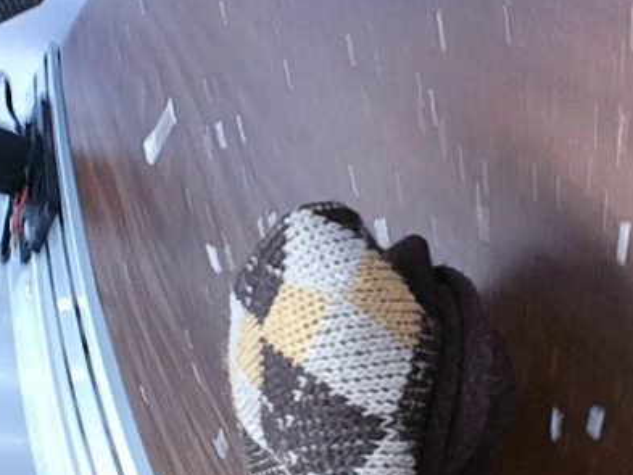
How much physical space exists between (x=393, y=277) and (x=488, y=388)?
0.026 meters

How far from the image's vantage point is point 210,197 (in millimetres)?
239

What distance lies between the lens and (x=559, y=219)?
125mm

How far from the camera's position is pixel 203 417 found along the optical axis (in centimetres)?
20.8

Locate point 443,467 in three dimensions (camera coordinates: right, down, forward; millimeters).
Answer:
(19, 37, 80)

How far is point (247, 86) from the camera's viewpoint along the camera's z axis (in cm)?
24.0

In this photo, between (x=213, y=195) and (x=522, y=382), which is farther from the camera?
(x=213, y=195)

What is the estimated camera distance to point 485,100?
0.149 meters

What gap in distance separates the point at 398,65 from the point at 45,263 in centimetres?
32.8

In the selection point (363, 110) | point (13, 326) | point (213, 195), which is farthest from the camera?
point (13, 326)

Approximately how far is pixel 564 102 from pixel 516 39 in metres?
0.028

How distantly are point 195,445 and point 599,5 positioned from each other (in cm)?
21.1

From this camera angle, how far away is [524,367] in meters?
0.124

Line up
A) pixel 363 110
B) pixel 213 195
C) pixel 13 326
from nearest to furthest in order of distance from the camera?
1. pixel 363 110
2. pixel 213 195
3. pixel 13 326

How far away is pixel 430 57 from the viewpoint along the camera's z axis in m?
0.167

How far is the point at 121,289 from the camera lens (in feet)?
0.926

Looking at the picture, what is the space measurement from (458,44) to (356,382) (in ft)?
0.400

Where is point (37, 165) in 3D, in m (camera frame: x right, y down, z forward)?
(-0.243, -0.059, 0.432)

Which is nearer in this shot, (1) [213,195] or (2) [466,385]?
(2) [466,385]

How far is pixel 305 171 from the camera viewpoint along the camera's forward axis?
0.198 metres

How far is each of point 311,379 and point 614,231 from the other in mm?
80

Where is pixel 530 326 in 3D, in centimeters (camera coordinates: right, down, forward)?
(5.2, 2.2, 12.5)
